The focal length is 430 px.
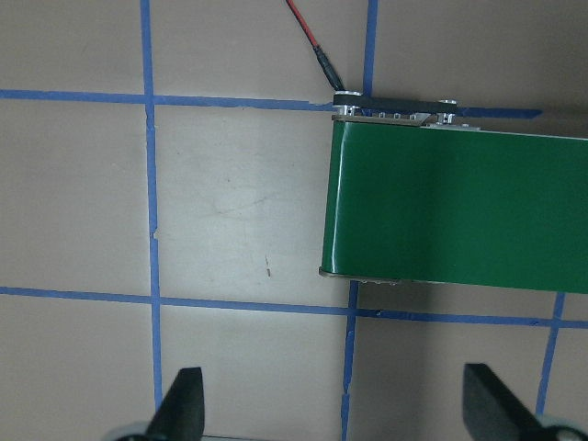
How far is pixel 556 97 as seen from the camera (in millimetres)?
450

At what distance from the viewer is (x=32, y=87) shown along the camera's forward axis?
0.474 m

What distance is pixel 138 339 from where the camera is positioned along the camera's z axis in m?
0.536

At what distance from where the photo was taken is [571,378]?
51.8cm

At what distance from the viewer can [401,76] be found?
0.452 metres

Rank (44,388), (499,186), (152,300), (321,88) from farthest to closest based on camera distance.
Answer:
1. (44,388)
2. (152,300)
3. (321,88)
4. (499,186)

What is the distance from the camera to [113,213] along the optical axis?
501mm

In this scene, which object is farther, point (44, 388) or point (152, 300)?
point (44, 388)

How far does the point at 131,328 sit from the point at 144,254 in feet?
0.330

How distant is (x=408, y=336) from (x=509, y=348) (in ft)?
0.401

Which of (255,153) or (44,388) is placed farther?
(44,388)

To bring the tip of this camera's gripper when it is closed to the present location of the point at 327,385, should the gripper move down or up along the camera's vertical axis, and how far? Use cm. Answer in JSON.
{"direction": "down", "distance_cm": 14.8}

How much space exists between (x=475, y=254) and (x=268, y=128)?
0.828ft

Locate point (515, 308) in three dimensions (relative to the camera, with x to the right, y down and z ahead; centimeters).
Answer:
(25.9, 10.2, 50.2)

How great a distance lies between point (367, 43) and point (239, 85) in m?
0.142

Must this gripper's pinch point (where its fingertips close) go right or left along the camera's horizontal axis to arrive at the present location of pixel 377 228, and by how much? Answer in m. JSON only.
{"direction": "right", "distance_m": 0.066}

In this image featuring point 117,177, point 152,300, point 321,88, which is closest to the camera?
point 321,88

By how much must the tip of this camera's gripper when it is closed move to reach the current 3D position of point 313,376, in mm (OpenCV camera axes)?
(9, 136, 375)

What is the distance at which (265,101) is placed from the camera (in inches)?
18.30

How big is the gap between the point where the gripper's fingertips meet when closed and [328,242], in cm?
26.5

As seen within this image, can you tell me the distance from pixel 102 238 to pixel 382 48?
38.5 cm

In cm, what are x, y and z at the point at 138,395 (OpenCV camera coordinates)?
(-20.6, 22.6, 55.4)

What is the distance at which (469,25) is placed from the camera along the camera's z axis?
1.438 ft

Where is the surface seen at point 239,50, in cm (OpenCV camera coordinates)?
(-6.1, -18.4, 45.4)

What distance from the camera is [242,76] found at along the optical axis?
0.460m

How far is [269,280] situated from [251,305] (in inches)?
1.56

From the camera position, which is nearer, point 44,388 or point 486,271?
point 486,271
